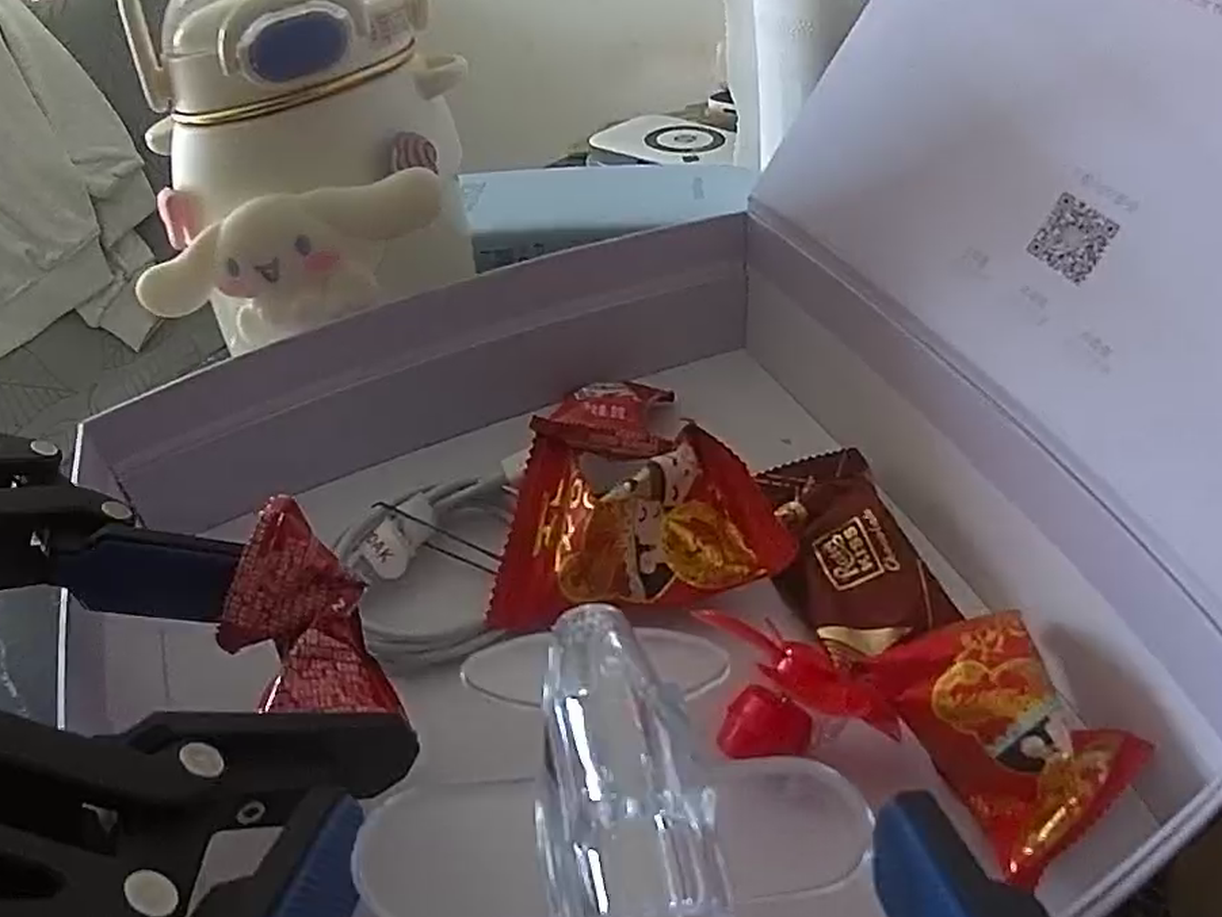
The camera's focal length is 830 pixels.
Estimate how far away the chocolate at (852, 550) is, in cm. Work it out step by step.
True size ≈ 3.6 cm
Opposite edges: (781, 594), (897, 523)
Size in the image = sqrt((897 - 781)^2 + (594 - 523)^2) = 136 px
Depth = focal length * true size / size in the image = 830 * 3.6 / 136 = 22.0 cm
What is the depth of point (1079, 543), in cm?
17.2
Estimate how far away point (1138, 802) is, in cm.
16.7
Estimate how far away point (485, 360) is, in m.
0.252
